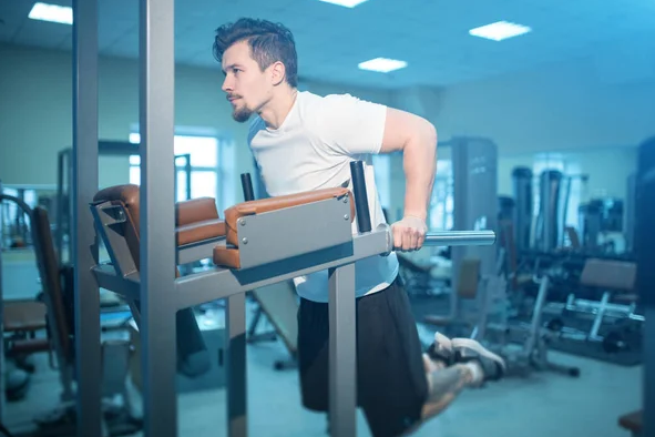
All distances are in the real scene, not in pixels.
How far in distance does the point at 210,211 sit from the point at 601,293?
4.58 m

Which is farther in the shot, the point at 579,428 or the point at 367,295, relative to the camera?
the point at 579,428

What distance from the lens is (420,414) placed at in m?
1.31

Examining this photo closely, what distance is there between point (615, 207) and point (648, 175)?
5.67m

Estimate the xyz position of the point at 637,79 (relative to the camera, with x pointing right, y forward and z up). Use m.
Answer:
(3.21, 5.84, 1.44)

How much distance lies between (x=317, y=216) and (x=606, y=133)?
6.22m

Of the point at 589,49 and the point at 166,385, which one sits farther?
the point at 589,49

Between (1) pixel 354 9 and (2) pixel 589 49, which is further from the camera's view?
(2) pixel 589 49

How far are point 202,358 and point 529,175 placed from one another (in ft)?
18.3

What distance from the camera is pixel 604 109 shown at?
627cm

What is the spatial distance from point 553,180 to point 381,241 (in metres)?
5.55

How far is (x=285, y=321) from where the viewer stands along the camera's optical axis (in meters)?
3.30

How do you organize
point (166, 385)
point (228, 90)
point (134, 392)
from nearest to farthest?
1. point (166, 385)
2. point (228, 90)
3. point (134, 392)

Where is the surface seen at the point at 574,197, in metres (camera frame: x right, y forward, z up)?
(3.41, 7.80, 0.28)

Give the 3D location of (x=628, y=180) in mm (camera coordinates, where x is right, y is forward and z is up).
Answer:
(3381, 6329, 429)

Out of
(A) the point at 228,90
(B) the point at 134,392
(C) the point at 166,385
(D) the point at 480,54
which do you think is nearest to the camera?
(C) the point at 166,385

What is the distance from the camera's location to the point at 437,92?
652 cm

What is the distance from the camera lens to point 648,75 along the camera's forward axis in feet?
18.7

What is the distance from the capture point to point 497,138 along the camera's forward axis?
735 cm

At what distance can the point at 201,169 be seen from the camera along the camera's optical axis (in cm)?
376

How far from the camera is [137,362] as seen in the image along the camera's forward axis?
3.07 metres

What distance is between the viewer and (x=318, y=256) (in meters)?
1.04

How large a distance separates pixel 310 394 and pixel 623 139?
5.83 meters
